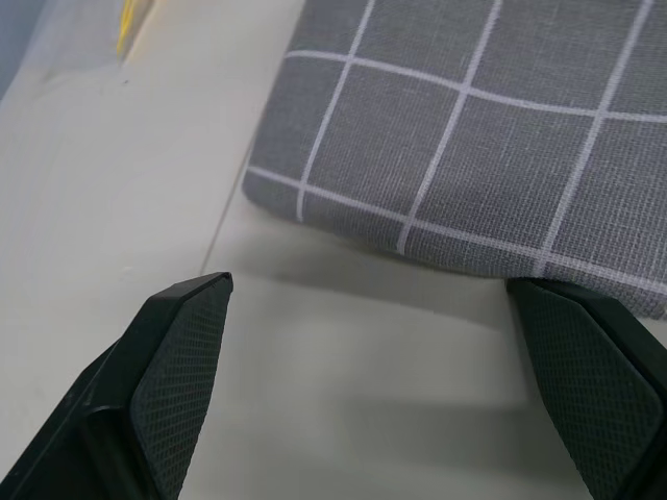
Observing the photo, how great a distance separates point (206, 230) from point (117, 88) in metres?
0.158

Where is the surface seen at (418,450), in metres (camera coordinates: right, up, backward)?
(0.020, -0.046, -0.095)

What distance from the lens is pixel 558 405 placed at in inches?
3.12

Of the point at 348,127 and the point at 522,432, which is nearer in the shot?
the point at 522,432

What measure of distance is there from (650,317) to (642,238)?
1.6 centimetres

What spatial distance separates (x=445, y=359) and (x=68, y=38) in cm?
38.3

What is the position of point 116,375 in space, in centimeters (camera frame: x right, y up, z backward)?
(-3.2, -1.8, -6.1)

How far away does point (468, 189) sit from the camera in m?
0.096

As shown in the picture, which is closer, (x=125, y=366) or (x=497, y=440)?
(x=125, y=366)

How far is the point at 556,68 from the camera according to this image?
0.312ft

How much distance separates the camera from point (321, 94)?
4.62 inches

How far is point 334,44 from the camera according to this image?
120mm

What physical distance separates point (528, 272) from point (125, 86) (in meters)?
0.253

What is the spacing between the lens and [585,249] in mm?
84

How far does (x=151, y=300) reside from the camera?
0.076 m

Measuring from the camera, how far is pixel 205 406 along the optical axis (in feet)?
0.276

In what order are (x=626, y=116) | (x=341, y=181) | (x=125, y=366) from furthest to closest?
(x=341, y=181) > (x=626, y=116) > (x=125, y=366)

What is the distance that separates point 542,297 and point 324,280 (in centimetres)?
5.8

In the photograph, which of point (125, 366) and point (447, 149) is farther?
point (447, 149)

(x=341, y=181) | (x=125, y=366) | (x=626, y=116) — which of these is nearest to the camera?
(x=125, y=366)

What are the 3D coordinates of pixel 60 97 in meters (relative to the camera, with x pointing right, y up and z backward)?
(-0.197, 0.112, -0.297)

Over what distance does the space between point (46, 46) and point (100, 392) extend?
40.6cm

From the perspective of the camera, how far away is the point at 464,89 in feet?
0.334
